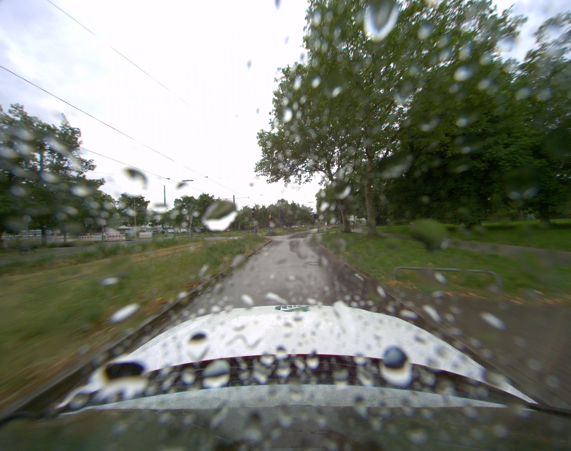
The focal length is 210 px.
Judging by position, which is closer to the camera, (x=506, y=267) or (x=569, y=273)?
(x=569, y=273)

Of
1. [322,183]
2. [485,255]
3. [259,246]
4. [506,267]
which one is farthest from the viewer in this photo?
[322,183]

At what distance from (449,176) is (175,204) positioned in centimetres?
4852

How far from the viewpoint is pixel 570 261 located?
613cm

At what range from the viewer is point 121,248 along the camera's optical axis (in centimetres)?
1378

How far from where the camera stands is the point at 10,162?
15.7 m

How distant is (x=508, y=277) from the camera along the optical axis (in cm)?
472

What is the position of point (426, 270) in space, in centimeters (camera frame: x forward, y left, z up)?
(577, -370, -124)

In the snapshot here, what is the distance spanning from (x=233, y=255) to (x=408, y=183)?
61.7ft

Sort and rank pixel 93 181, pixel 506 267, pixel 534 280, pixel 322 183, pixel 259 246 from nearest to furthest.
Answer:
pixel 534 280 < pixel 506 267 < pixel 259 246 < pixel 322 183 < pixel 93 181

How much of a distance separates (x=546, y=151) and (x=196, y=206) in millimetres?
55172

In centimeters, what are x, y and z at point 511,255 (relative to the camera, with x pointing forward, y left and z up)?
(743, -772, -108)

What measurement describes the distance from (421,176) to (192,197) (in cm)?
4356

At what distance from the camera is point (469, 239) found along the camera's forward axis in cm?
1175

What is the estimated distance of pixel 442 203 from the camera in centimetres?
1777

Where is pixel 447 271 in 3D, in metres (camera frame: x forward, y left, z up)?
(5.59, -4.13, -1.23)

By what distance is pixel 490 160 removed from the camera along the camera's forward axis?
1526 centimetres

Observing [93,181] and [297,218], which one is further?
[297,218]

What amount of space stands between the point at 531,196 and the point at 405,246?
588 inches

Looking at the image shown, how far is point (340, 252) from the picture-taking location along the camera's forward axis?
1117cm

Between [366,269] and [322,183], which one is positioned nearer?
[366,269]

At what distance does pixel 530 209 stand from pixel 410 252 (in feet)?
59.6

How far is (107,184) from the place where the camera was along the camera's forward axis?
24.4 meters
